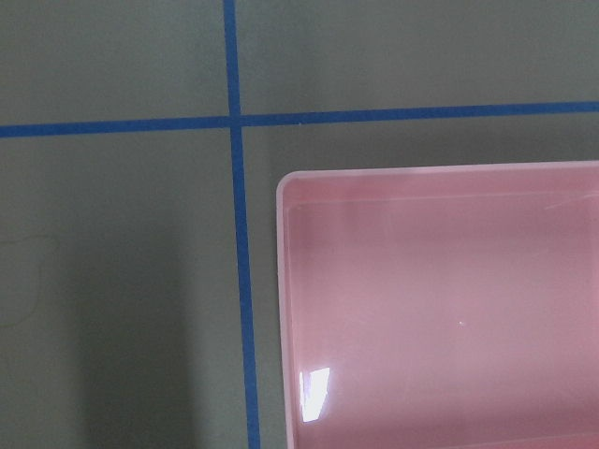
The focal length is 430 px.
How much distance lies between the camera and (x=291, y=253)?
375mm

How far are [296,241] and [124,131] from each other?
0.176 meters

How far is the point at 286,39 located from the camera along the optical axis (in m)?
0.386

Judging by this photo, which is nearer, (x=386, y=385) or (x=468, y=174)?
(x=468, y=174)

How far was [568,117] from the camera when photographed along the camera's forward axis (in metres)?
0.403

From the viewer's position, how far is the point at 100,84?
1.219ft

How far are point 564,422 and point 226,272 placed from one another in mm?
331

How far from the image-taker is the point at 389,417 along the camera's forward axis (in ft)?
1.229

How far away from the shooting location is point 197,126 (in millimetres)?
377

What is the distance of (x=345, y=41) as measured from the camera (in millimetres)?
390

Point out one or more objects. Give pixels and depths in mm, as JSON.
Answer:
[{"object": "pink bin", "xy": [440, 310], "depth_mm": 383}]

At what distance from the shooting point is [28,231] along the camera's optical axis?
0.362 m

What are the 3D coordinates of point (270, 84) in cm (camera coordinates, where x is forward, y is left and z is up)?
(38.3, 2.7, 12.3)

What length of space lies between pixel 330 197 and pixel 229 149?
9.8cm

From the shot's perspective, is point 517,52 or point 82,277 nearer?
point 82,277

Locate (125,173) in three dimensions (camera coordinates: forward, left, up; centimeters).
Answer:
(37.0, 15.0, 4.2)

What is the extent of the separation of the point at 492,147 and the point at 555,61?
0.342ft

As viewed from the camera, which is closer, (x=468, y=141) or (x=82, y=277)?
(x=82, y=277)
